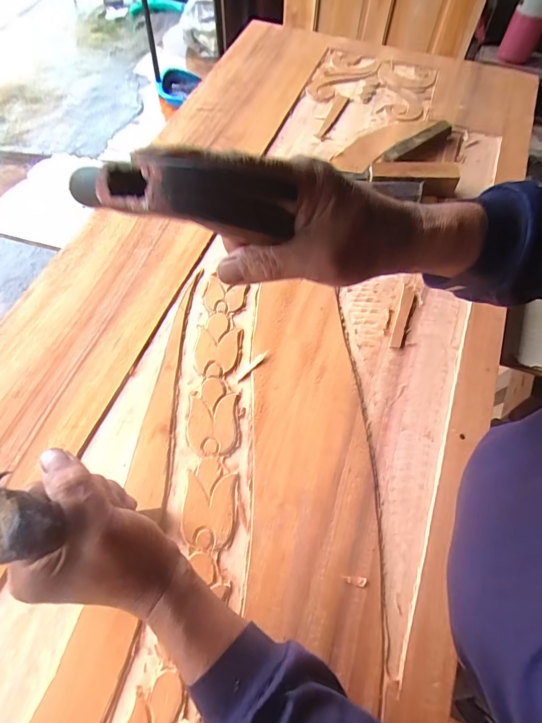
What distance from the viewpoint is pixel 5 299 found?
5.119 ft

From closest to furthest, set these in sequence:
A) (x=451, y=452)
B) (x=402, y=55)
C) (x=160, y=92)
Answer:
1. (x=451, y=452)
2. (x=402, y=55)
3. (x=160, y=92)

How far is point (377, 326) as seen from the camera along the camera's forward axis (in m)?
0.50

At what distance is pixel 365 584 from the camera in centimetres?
36.6

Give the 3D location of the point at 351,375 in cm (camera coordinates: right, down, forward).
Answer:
(9.5, 1.6, 46.5)

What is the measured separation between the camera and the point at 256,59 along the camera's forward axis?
0.77 meters

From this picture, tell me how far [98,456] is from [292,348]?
0.25m

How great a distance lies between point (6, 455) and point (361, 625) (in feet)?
1.29

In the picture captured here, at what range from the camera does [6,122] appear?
212.2 centimetres

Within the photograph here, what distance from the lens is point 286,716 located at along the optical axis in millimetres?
240

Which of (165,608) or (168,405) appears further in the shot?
(168,405)

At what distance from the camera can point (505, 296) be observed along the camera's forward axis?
0.31 meters

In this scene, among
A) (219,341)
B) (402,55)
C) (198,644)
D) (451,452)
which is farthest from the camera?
(402,55)

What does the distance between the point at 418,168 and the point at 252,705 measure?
0.64 metres

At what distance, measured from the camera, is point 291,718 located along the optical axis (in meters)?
0.24

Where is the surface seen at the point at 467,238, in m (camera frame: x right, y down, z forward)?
(0.132, -0.083, 0.263)

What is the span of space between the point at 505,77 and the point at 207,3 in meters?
1.83

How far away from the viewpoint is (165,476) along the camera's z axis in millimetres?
412

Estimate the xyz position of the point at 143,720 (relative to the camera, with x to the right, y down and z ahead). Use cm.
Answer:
(-10.6, 29.7, 32.5)

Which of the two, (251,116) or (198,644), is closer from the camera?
(198,644)

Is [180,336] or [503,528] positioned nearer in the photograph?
[503,528]

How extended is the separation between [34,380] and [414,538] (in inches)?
17.61

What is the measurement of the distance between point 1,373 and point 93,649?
307 millimetres
